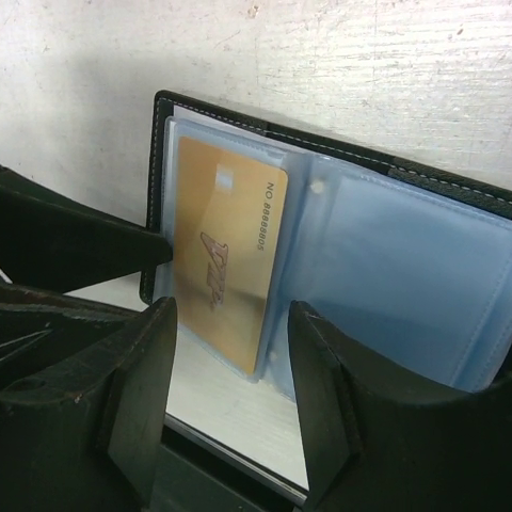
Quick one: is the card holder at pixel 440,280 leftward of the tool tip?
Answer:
no
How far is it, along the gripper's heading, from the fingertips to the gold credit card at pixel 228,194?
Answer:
0.035 m
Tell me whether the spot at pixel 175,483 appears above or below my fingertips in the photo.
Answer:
below
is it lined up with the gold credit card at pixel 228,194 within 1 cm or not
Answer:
no
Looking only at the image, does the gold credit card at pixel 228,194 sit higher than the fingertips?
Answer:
yes
